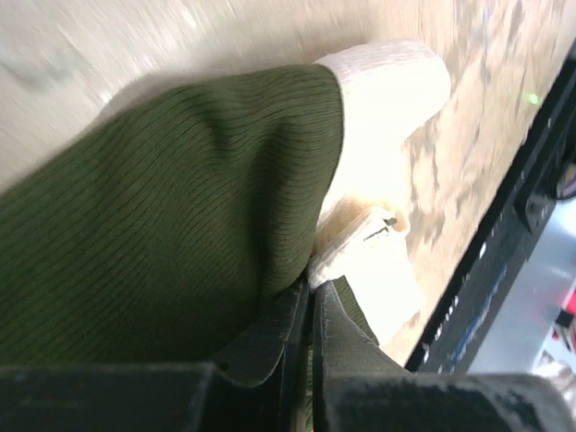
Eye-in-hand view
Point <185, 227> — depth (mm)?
Approx. 110 millimeters.

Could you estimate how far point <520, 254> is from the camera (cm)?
Approx. 34.7 centimeters.

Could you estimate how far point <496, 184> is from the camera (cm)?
Approx. 26.9 centimeters.

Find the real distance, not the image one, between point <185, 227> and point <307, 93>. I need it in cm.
Approx. 4.8 centimeters.

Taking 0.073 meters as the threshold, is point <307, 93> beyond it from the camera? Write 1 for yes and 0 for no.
1

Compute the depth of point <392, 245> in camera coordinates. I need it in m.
Approx. 0.145 meters.

